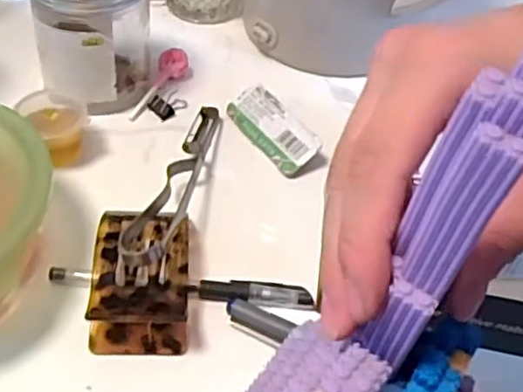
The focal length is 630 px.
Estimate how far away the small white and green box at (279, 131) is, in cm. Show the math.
Edge pixels: (239, 95), (308, 164)
Real span ~ 7.0 cm
Apparent span = sqrt((308 - 239)**2 + (164 - 95)**2) = 98 px
Distance from the camera = focal length * real span / apparent span = 630 * 7.0 / 98 = 45.0 cm
